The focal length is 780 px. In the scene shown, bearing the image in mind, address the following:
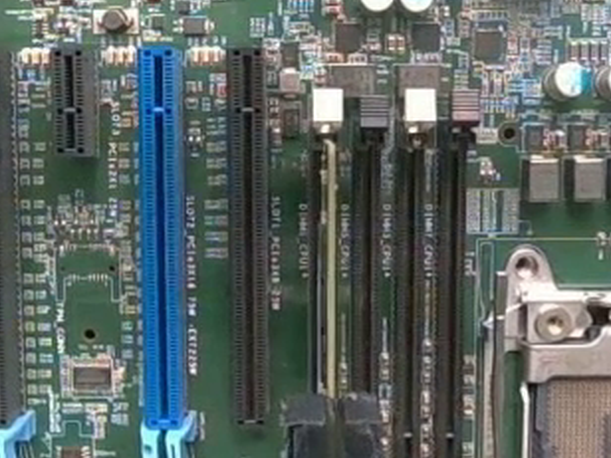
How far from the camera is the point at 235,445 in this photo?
0.200 meters

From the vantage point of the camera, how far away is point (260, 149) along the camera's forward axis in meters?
0.184

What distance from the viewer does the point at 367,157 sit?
18.5cm

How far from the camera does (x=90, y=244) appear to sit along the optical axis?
192 millimetres

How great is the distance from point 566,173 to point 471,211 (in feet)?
0.079

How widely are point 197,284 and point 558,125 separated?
0.315 feet

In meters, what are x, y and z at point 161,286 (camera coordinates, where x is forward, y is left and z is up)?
(0.187, 0.034, -0.014)

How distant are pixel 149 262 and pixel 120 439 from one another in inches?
1.89

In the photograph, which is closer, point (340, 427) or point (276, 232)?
point (340, 427)

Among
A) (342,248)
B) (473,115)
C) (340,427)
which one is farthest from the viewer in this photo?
(342,248)

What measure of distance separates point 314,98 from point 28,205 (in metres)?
0.076

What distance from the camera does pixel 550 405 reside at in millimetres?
197

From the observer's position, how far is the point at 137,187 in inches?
7.46

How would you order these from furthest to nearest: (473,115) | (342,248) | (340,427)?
(342,248) → (473,115) → (340,427)

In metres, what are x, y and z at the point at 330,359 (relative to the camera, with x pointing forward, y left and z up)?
(0.190, -0.006, -0.031)

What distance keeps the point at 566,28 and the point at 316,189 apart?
7.2cm

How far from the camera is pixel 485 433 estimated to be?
199 mm

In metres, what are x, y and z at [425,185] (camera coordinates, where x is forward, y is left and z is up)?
(0.189, -0.029, 0.011)

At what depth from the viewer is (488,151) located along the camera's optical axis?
0.191 meters

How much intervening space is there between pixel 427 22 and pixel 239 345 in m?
0.090

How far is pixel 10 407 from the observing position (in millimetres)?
189

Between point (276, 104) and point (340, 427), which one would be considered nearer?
point (340, 427)
